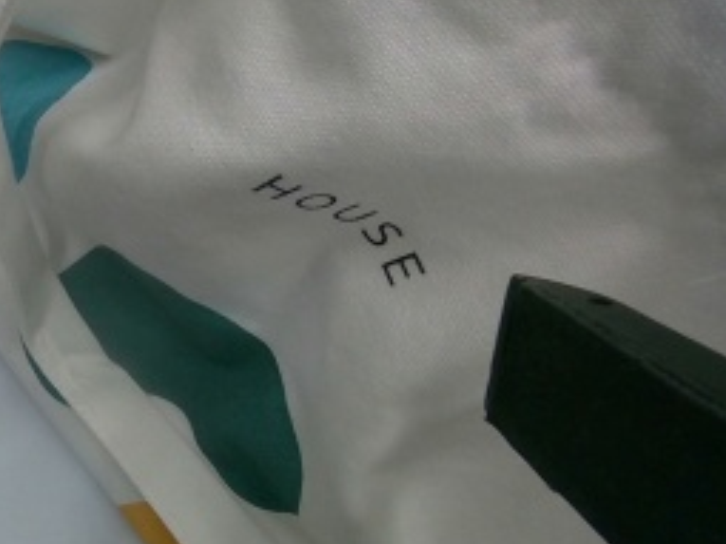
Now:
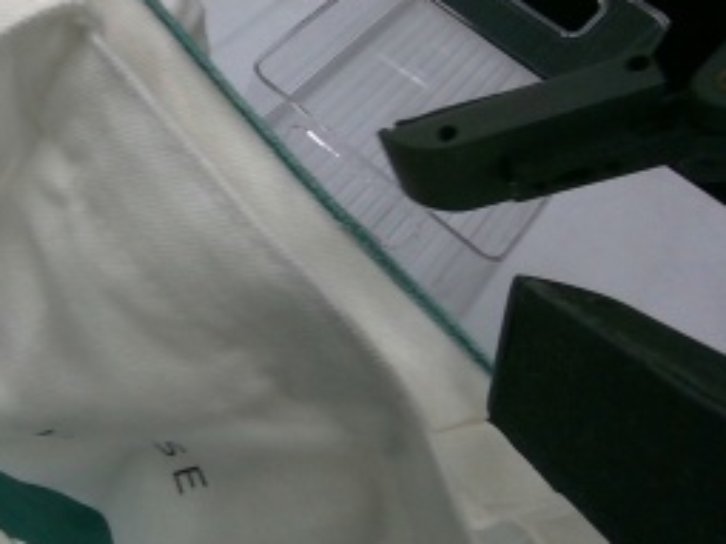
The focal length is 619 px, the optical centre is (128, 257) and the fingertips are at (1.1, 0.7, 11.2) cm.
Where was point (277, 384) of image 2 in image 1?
[597, 67]
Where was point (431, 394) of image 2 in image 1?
out of view
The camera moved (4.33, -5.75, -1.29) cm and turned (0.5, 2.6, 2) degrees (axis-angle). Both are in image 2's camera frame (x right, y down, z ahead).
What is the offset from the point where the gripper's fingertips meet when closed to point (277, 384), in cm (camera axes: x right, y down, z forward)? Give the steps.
Match in image 1: (597, 67)
Lens distortion: small
With the camera's turn undone = (597, 67) rotated by (-0.5, -2.6, -2) degrees = (547, 64)
Disparity in y = 64 - 384 = -320 px
Pixels from centre = 64 - 257 = -193 px
Depth = (focal length * move down - pixels from centre * move ahead) / disparity = (619 * (-5.75) - (-193) * (-1.29)) / (-320) = (-3559.25 - 248.97) / (-320) = -3808.22 / (-320) = 11.9 cm
Right of the camera = (x - centre x) * depth / focal length = (277 - 128) * 11.9 / 619 = 2.9 cm
Down from the camera = (y - centre y) * depth / focal length = (384 - 257) * 11.9 / 619 = 2.4 cm
Offset = (right, down, depth) - fingertips = (2.9, 2.4, 11.9) - (1.1, 0.7, 11.2) = (1.8, 1.7, 0.7) cm
Is that point where the fingertips would close? no
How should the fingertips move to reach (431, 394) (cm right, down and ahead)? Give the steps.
Match in image 1: out of view, so can't triangulate
Depth ≈ 11.3 cm
Right of the camera = (x - centre x) * depth / focal length = (431 - 128) * 11.3 / 619 = 5.5 cm
Down from the camera = (y - centre y) * depth / focal length = (394 - 257) * 11.3 / 619 = 2.5 cm
Offset = (right, down, depth) - fingertips = (5.5, 2.5, 11.3) - (1.1, 0.7, 11.2) = (4.4, 1.8, 0.1) cm
Is that point where the fingertips would close? maybe
